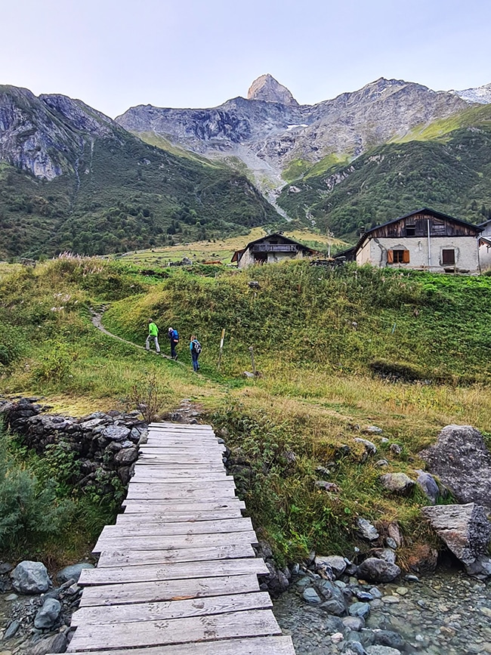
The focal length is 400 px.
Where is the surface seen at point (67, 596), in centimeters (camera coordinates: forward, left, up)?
(492, 220, -333)

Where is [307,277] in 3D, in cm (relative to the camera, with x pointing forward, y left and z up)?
(2712, -420, 340)

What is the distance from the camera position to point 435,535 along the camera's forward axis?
6.93 meters

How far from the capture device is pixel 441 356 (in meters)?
19.7

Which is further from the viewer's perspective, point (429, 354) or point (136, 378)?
point (429, 354)

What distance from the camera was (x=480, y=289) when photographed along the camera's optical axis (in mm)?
27453

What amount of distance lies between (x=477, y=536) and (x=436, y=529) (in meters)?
0.61

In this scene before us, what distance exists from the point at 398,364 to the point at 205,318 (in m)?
9.84

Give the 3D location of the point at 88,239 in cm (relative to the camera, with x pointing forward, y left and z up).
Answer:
(7869, 3115, 1733)

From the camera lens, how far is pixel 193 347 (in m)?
16.5

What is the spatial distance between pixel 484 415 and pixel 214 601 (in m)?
11.1

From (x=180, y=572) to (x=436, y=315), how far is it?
2350 centimetres

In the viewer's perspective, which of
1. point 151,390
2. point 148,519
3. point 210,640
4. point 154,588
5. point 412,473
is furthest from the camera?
point 151,390

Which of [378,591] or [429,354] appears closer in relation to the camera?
[378,591]

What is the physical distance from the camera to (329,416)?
1034 cm

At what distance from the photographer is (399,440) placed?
380 inches

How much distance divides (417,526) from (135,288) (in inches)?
904

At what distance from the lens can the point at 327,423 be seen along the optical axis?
9.72 metres

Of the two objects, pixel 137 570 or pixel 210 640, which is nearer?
pixel 210 640

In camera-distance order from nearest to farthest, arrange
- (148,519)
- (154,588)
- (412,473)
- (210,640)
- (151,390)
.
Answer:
1. (210,640)
2. (154,588)
3. (148,519)
4. (412,473)
5. (151,390)

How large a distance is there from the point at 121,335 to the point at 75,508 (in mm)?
13891

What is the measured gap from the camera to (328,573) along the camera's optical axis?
5992 millimetres

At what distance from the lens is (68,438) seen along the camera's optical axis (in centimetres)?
777
